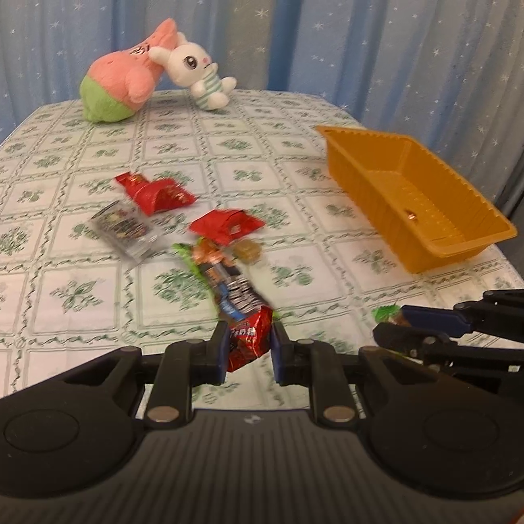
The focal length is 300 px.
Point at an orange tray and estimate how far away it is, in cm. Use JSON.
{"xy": [433, 219], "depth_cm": 39.0}
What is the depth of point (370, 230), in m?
0.345
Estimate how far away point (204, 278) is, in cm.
25.1
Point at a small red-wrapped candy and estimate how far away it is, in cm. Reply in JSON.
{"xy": [223, 226], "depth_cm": 28.3}
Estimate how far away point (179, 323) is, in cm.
23.0
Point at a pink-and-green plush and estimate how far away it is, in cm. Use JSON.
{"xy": [119, 80], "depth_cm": 41.5}
